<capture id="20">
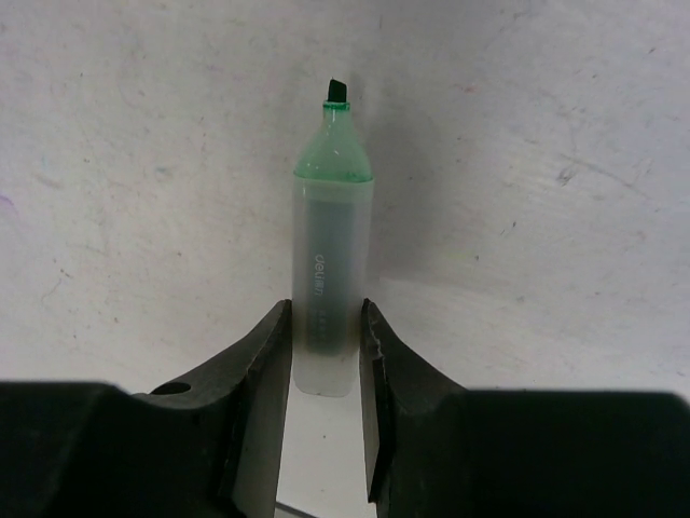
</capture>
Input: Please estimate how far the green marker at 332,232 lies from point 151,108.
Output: ~3.3 in
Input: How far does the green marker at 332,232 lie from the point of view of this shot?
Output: ~4.6 in
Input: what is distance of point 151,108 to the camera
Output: ~5.8 in
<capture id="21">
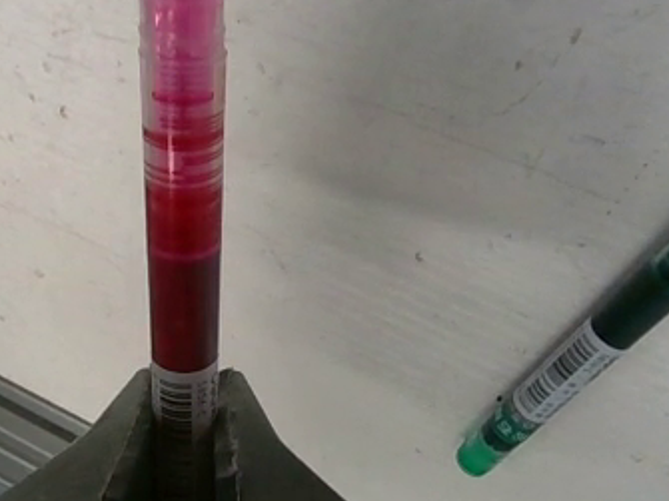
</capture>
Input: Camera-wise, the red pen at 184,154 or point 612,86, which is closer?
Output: the red pen at 184,154
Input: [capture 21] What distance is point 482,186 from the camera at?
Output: ~6.5 in
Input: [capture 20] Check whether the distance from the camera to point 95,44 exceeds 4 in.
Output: yes
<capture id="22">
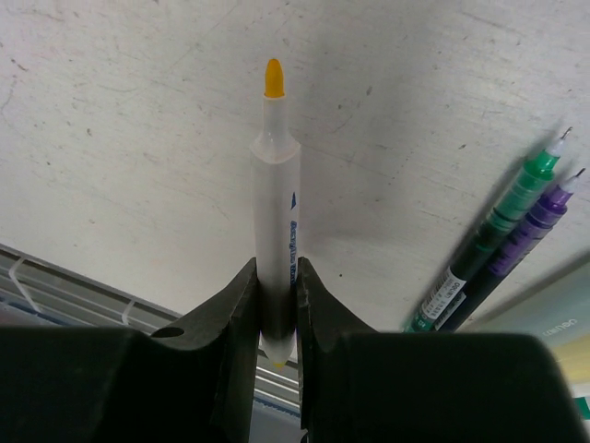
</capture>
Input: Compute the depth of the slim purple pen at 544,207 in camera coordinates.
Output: ~4.4 in
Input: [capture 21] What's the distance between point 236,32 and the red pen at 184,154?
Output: ~3.3 in
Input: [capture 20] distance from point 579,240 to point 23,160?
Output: ~8.6 in
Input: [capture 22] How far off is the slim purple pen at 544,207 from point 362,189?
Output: ~2.3 in
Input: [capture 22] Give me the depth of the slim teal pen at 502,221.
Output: ~4.7 in
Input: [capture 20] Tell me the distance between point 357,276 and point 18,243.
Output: ~7.2 in
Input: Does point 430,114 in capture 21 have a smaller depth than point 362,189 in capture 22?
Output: no
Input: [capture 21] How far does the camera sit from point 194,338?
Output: ~4.0 in
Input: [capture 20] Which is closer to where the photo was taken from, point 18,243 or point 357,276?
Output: point 357,276
